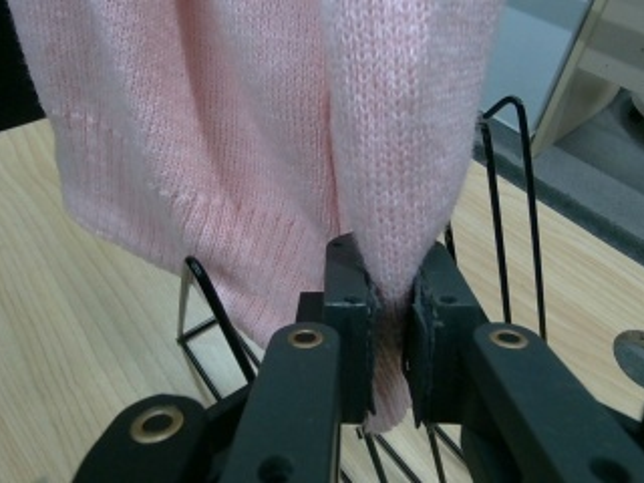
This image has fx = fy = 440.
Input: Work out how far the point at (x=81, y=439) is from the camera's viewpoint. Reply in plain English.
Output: Its depth is about 262 millimeters.
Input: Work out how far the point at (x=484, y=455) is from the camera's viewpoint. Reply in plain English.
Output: Its depth is about 66 millimeters.
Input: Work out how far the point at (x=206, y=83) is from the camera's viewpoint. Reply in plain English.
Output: Its depth is about 138 millimeters.
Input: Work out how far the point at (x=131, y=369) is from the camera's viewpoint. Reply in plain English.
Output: Its depth is about 291 millimeters.
